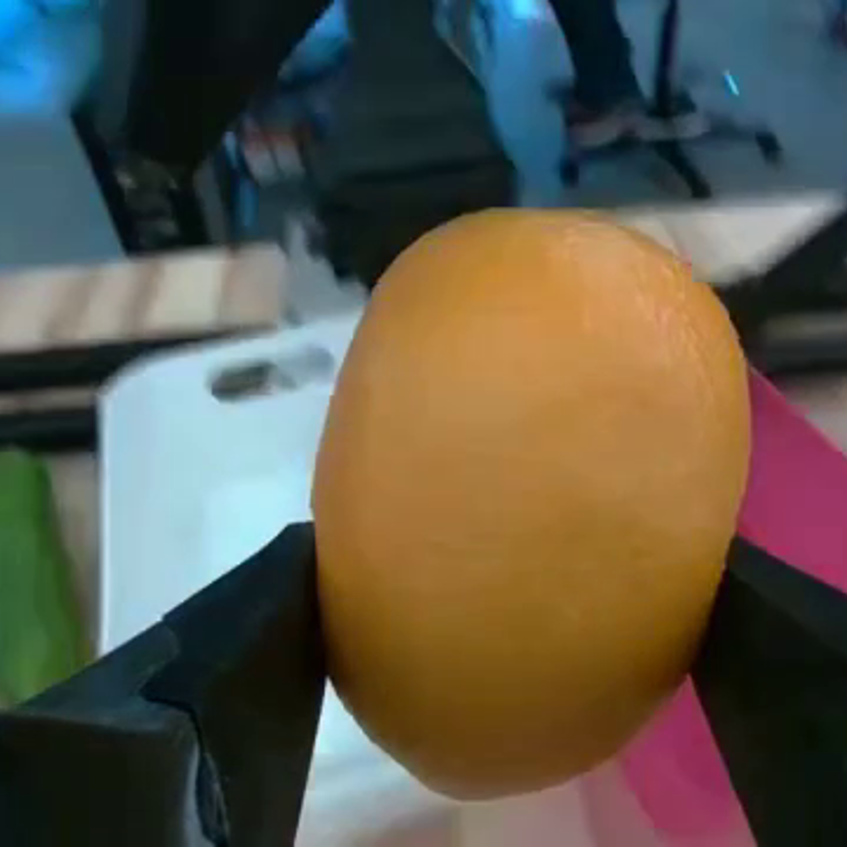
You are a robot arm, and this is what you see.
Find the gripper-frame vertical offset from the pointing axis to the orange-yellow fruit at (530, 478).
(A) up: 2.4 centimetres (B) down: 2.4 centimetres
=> A
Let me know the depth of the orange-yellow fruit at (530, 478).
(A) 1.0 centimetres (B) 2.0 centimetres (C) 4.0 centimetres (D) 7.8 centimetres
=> D
